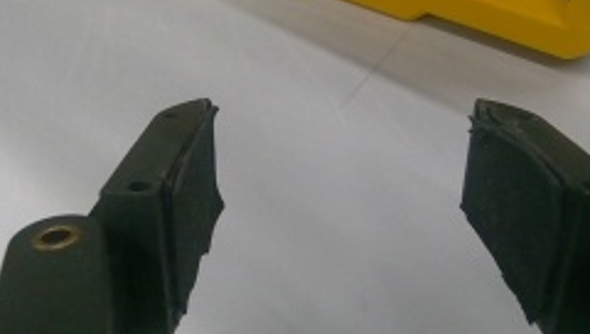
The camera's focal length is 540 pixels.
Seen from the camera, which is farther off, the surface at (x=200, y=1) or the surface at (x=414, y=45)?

surface at (x=200, y=1)

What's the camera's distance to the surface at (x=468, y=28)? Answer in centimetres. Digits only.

22.7

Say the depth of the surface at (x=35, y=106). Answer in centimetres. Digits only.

22.6

